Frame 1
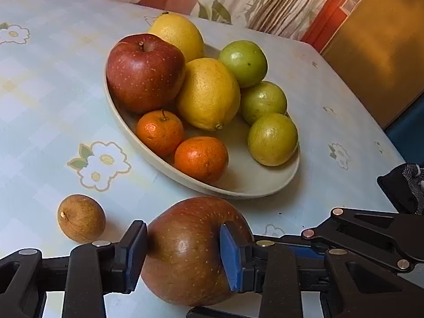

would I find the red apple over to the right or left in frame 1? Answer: left
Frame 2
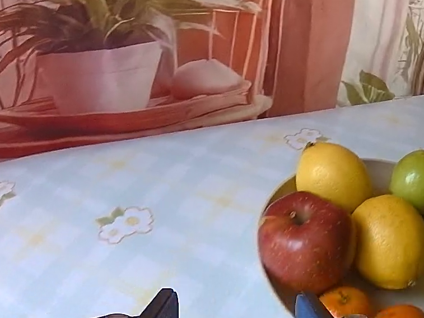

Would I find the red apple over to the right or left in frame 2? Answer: right
